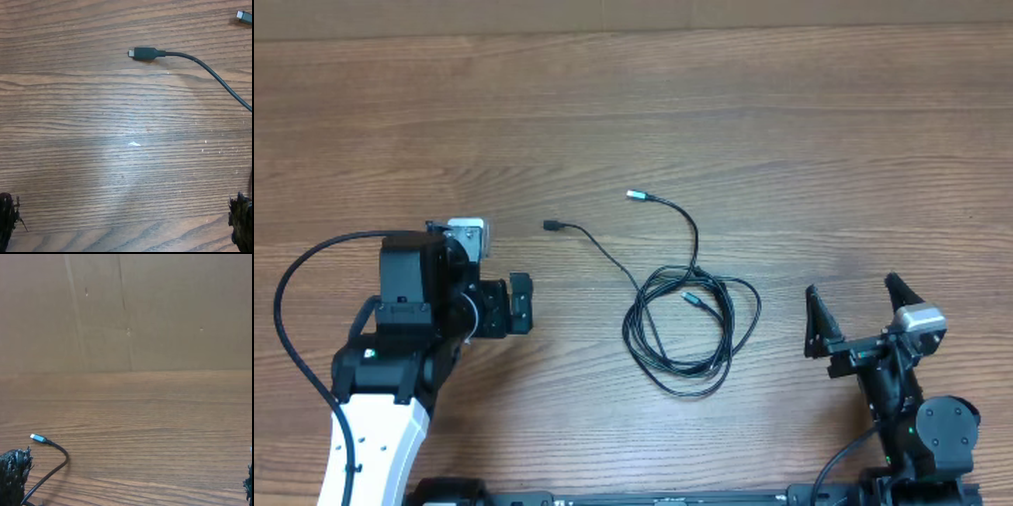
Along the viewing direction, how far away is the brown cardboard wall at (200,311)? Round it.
55 cm.
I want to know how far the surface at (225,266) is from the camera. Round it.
49 cm.
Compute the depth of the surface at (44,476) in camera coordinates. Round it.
34 cm.
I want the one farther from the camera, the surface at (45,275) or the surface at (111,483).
The surface at (45,275).
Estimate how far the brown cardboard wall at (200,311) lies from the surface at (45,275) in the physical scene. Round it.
42 cm.
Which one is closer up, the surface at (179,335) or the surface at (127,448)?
The surface at (127,448).
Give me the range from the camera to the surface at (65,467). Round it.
36 cm.
